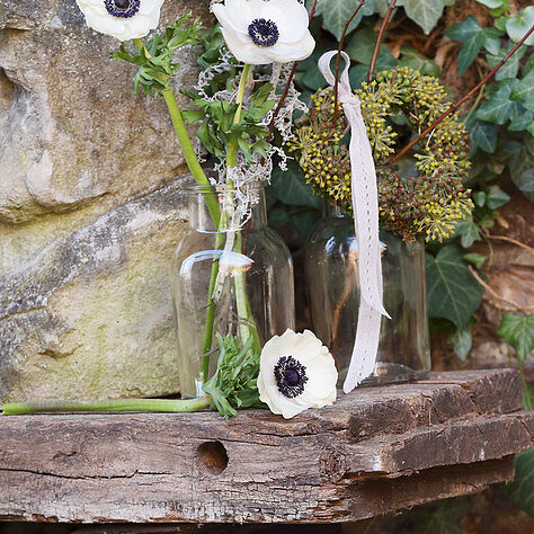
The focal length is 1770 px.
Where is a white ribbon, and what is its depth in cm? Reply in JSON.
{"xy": [364, 227], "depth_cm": 112.5}
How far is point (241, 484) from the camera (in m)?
1.022
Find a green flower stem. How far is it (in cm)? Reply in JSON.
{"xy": [219, 230], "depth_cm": 112.6}
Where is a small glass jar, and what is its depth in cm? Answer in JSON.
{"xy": [233, 282], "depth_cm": 111.7}
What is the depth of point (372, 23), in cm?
131.6
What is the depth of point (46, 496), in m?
1.061
